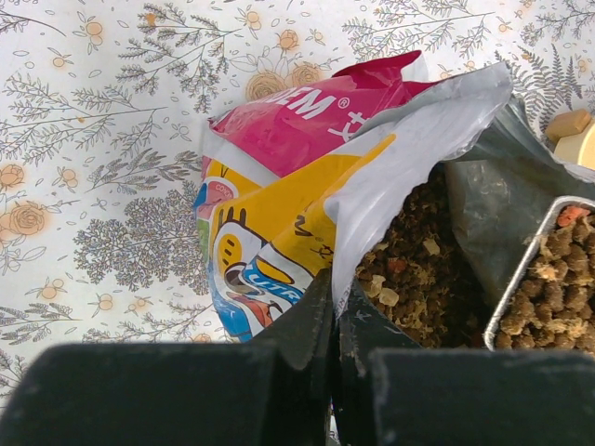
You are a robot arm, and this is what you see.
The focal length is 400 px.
Check whether the small wooden block at x=568, y=124 sits less than 7 inches away from the jaw tips. Write 1 for yes and 0 for no.
0
